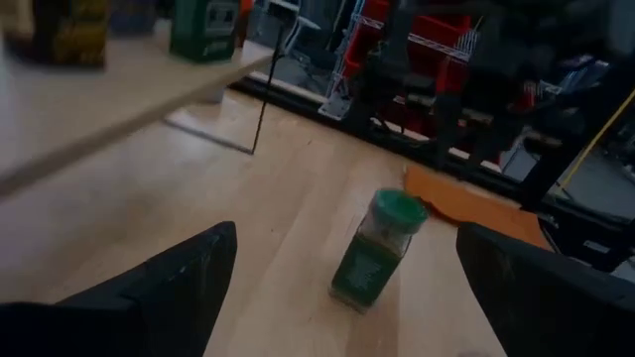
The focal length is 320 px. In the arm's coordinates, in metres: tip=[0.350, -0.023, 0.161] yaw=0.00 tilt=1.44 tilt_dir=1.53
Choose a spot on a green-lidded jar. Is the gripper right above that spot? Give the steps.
Green-lidded jar: at (395, 217)
Going straight down, the gripper lands: below the image
Offset right in the image ≈ 0.066 m
Offset up in the image ≈ 0.113 m
Image right, in the arm's axes = (cos(yaw), sin(yaw)) = (cos(0.00), sin(0.00)) = (1.000, 0.000)
Image up, in the arm's axes = (-sin(yaw), cos(yaw)) = (0.000, 1.000)
Move = offset right × image right + offset up × image up = 0.066 × (1.000, 0.000) + 0.113 × (0.000, 1.000) = (0.066, 0.113) m
New position = tip + move = (0.350, -0.023) + (0.066, 0.113) = (0.416, 0.090) m
Distance to move = √(0.066² + 0.113²) = 0.131 m
Lined up (within 0.02 m)? 0.131 ≥ 0.02, so no
